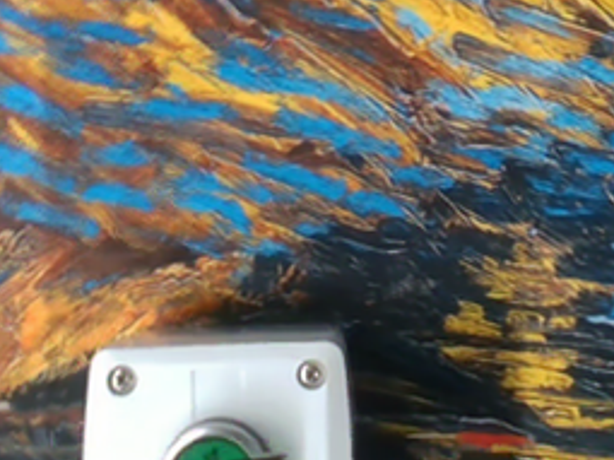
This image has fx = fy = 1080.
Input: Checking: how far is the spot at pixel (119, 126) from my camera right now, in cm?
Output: 38 cm
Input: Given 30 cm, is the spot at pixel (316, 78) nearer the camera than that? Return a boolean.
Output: false
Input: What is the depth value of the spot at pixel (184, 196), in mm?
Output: 384 mm
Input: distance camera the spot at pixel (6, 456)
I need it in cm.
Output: 38 cm
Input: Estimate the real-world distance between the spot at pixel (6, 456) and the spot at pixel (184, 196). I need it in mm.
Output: 106 mm
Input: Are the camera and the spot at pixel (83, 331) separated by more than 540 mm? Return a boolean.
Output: false
